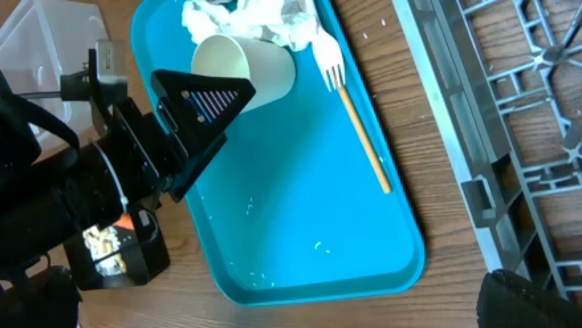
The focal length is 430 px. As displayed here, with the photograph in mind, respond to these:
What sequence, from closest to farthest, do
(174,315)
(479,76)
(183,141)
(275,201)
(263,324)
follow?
(183,141) < (479,76) < (275,201) < (263,324) < (174,315)

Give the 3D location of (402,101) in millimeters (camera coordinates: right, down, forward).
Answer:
(97, -55, 377)

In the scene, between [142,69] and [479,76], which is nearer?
[479,76]

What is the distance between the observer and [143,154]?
11.49 inches

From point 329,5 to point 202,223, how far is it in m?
0.328

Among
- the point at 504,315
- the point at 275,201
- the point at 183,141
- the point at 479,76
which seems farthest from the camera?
the point at 275,201

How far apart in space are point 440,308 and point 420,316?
0.92 inches

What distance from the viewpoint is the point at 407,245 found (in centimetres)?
40.4

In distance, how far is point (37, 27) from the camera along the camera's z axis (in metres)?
0.627

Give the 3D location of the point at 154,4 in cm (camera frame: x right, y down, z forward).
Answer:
(-17.7, -20.6, 53.7)

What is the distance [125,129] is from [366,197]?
23.0 cm

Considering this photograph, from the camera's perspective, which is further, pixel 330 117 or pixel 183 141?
pixel 330 117

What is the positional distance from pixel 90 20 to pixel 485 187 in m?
0.584

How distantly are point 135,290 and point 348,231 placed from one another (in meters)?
0.467

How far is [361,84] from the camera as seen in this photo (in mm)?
379

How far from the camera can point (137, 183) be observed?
307 mm

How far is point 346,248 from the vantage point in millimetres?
445

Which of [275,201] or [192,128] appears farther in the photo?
[275,201]

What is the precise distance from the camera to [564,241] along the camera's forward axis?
1.050 feet

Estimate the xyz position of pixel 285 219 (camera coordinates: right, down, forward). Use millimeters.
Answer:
(-6, 61, 486)

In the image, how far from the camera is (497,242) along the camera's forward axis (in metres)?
0.265

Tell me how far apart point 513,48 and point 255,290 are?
394 mm

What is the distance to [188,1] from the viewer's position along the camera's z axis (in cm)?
47.5
